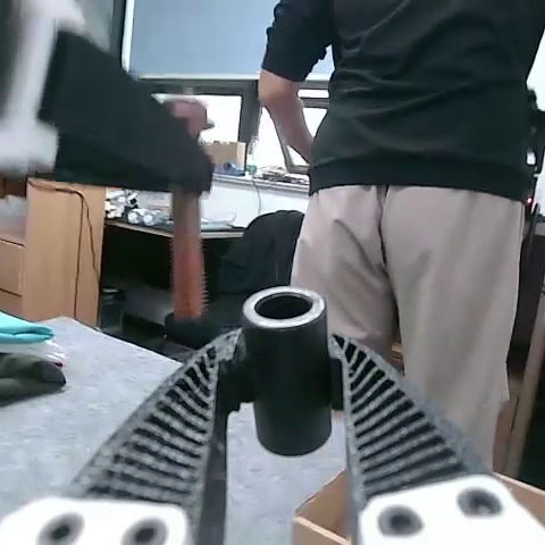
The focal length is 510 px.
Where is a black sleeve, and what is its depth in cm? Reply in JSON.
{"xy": [288, 383], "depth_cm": 11.8}
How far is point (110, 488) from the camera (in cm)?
7.9
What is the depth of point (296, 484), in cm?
41.4
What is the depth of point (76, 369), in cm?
58.3
